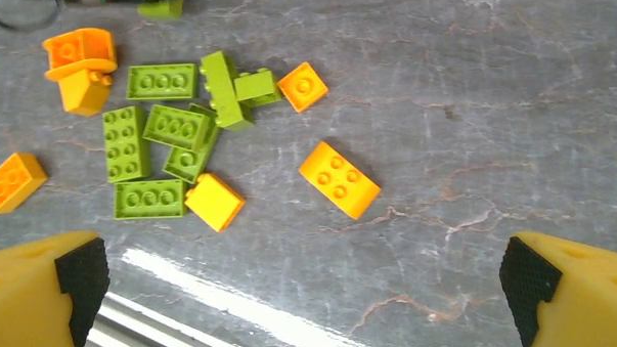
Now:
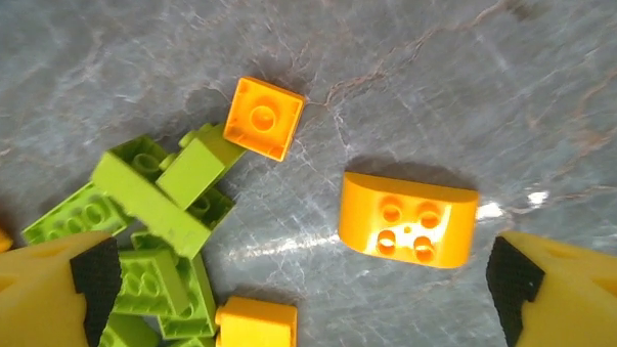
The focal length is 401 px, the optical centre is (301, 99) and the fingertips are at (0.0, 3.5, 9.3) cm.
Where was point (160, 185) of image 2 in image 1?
[234, 82]
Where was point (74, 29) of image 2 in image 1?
out of view
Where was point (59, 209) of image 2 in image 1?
[157, 68]
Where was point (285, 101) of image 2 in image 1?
[319, 85]
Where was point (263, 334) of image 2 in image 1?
[220, 198]
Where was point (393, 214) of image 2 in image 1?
[335, 166]
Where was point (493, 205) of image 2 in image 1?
[384, 201]
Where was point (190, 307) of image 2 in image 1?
[189, 163]
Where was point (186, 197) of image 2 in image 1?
[244, 94]
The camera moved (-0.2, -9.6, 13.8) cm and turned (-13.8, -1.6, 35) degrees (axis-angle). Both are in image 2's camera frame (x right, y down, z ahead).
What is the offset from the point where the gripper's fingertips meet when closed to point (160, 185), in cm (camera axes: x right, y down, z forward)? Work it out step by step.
Same point in image 1: (234, 82)
Lens distortion: small
With the camera's turn undone = (234, 82) rotated by (13.8, 1.6, -35) degrees = (217, 29)
Parallax in y = 29 - 185 = -156 px
Pixels from centre = 29 - 99 = -70 px
Depth = (focal length * move down - pixels from centre * move ahead) / parallax = (401 * (-9.6) - (-70) * 13.8) / (-156) = (-3849.6 - (-966)) / (-156) = -2883.6 / (-156) = 18.5 cm
Right of the camera = (x - centre x) * depth / focal length = (160 - 301) * 18.5 / 401 = -6.5 cm
Down from the camera = (y - centre y) * depth / focal length = (185 - 99) * 18.5 / 401 = 4.0 cm
From the fingertips = (right, down, depth) - fingertips = (-6.5, 4.0, 18.5) - (0.0, 3.5, 9.3) = (-6.5, 0.5, 9.2) cm
Would closing now pinch that exact spot? no
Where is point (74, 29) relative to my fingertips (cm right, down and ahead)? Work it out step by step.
Same point in image 1: out of view, so can't triangulate
Depth by eye: about 21.6 cm
Right of the camera: about -12.4 cm
Down from the camera: about -3.8 cm
From the fingertips = (right, down, depth) - fingertips = (-12.4, -3.8, 21.6) - (0.0, 3.5, 9.3) = (-12.4, -7.3, 12.3) cm
Would closing now pinch that exact spot? no
